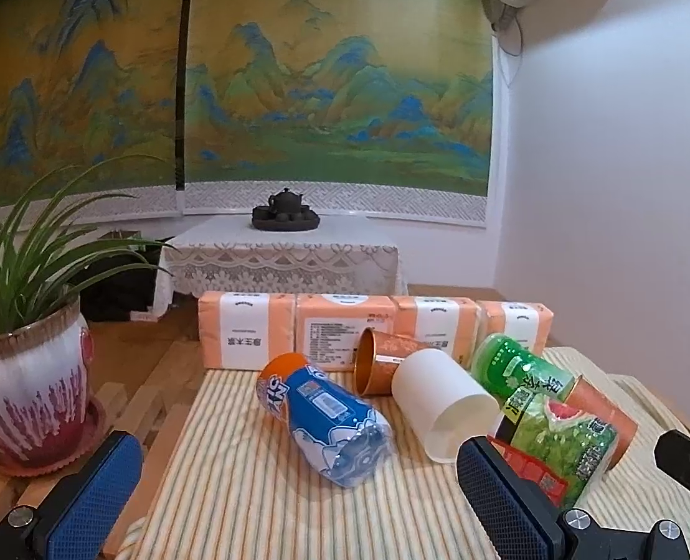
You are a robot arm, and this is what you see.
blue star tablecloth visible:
NO
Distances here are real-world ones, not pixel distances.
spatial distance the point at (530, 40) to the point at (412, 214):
1.089 meters
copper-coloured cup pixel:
(378, 361)
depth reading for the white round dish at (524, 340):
no white round dish in view
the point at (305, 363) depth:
0.337 meters
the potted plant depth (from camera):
0.199 meters
